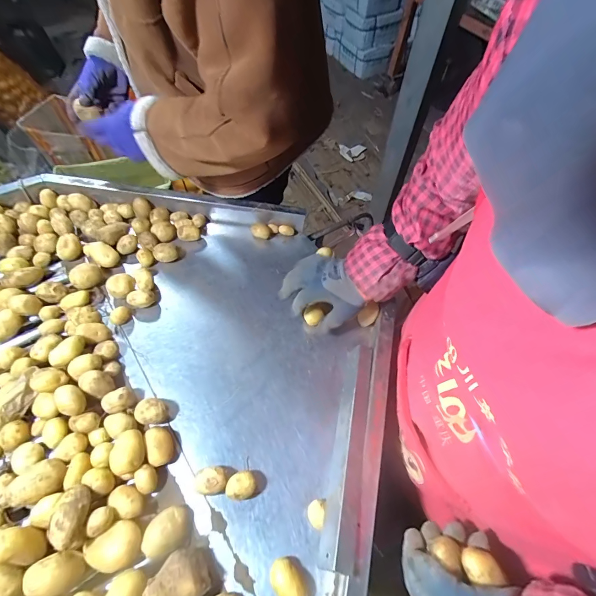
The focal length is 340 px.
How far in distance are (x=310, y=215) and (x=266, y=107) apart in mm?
1310

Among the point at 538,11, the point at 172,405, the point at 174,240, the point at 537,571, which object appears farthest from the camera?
the point at 174,240

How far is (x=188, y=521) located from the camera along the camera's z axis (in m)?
0.446

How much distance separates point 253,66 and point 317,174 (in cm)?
156.9

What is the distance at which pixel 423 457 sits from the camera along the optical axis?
42.5 centimetres

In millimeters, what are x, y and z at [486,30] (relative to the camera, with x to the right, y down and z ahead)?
(883, -1249, 1590)

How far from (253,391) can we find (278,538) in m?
0.200

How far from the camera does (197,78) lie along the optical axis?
512mm

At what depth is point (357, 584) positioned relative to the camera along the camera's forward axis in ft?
1.266

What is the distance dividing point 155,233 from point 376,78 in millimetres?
2215

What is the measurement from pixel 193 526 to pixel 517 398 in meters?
0.427

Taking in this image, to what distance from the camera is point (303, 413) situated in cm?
53.8

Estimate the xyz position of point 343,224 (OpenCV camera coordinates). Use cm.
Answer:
(10.9, -17.6, 81.6)

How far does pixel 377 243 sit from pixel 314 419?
0.291 m

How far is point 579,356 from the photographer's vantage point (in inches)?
6.77

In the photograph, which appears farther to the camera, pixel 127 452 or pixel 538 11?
pixel 127 452

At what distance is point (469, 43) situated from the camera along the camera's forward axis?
970 millimetres

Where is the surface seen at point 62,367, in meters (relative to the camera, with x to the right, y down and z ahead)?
(-0.353, 0.105, 0.510)

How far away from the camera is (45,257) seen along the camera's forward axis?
649mm

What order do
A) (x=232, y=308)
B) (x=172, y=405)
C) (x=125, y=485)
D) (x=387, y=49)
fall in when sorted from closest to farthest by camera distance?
(x=125, y=485) < (x=172, y=405) < (x=232, y=308) < (x=387, y=49)

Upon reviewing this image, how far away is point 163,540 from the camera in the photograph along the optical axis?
0.412m

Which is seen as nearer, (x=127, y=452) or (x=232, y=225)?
(x=127, y=452)

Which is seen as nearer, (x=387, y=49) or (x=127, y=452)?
(x=127, y=452)
